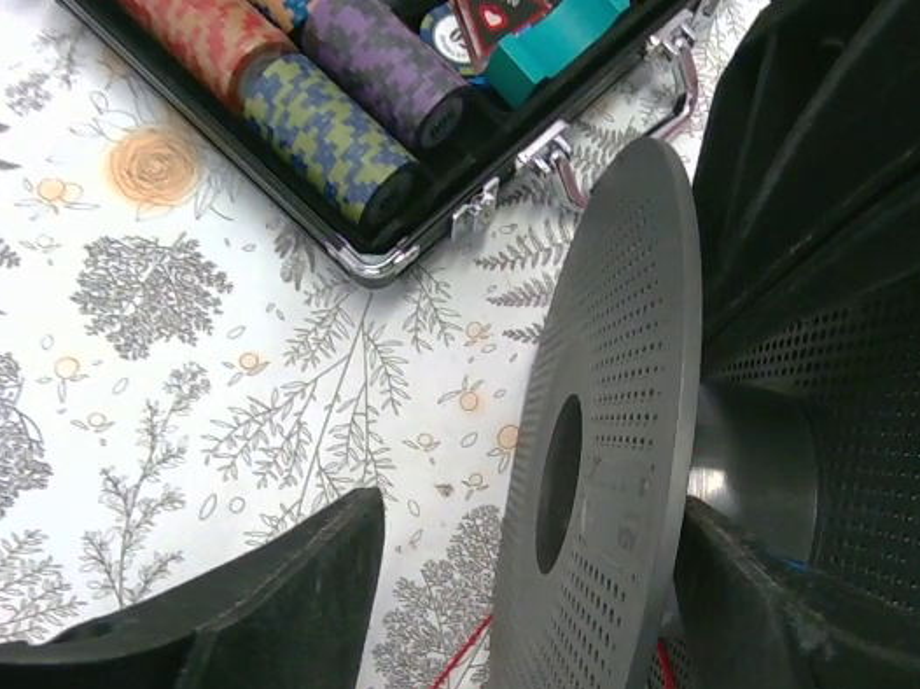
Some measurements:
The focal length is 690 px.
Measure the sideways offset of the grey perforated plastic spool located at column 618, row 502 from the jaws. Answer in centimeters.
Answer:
It comes to 1.9 centimeters to the right.
